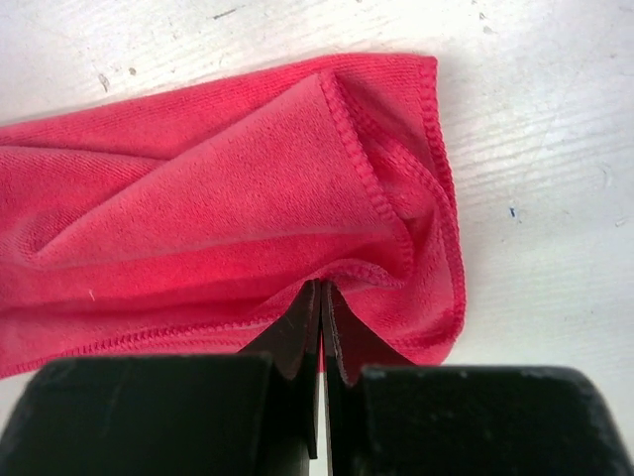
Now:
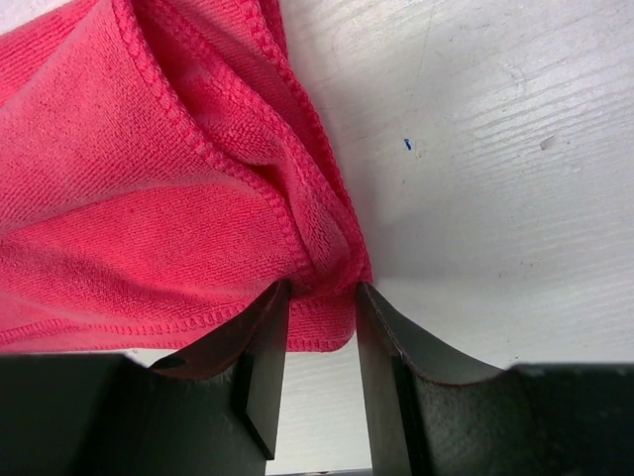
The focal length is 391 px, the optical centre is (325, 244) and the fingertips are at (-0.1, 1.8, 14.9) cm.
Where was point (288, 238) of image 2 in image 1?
[404, 280]
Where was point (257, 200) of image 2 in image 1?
[392, 247]
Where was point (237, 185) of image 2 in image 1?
[386, 235]
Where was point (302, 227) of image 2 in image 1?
[420, 274]
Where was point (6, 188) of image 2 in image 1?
[187, 223]
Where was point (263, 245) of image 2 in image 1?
[381, 285]
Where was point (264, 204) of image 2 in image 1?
[396, 251]
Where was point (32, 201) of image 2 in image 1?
[209, 236]
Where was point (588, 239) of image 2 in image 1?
out of view
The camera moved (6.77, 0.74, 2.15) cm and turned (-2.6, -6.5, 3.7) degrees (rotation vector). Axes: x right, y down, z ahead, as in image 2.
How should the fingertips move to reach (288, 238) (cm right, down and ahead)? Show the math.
In image 1: (404, 280)
Lens distortion: small
With the camera's turn undone = (404, 280) rotated by (2.6, 6.5, -3.7) degrees = (453, 256)
Shift in x = 453 - 288 = 165 px
Pixels from centre = 453 - 325 = 128 px
Depth = (focal length * move right - pixels from centre * move ahead) / shift = (391 * 6.77 - 128 * 2.15) / 165 = (2647.07 - 275.2) / 165 = 2371.87 / 165 = 14.4 cm
Right of the camera = (x - centre x) * depth / focal length = (288 - 325) * 14.4 / 391 = -1.4 cm
Down from the camera = (y - centre y) * depth / focal length = (238 - 244) * 14.4 / 391 = -0.2 cm
From the fingertips = (right, down, depth) - fingertips = (-1.4, -0.2, 14.4) - (-0.1, 1.8, 14.9) = (-1.3, -2.0, -0.5) cm
Would closing now pinch that exact spot? maybe
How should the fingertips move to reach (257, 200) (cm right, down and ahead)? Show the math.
In image 1: (392, 247)
Lens distortion: small
With the camera's turn undone = (392, 247) rotated by (2.6, 6.5, -3.7) degrees = (438, 223)
Shift in x = 438 - 257 = 181 px
Pixels from centre = 438 - 325 = 113 px
Depth = (focal length * move right - pixels from centre * move ahead) / shift = (391 * 6.77 - 113 * 2.15) / 181 = (2647.07 - 242.95) / 181 = 2404.12 / 181 = 13.3 cm
Right of the camera = (x - centre x) * depth / focal length = (257 - 325) * 13.3 / 391 = -2.3 cm
Down from the camera = (y - centre y) * depth / focal length = (200 - 244) * 13.3 / 391 = -1.5 cm
From the fingertips = (right, down, depth) - fingertips = (-2.3, -1.5, 13.3) - (-0.1, 1.8, 14.9) = (-2.2, -3.3, -1.6) cm
Would closing now pinch that exact spot? no
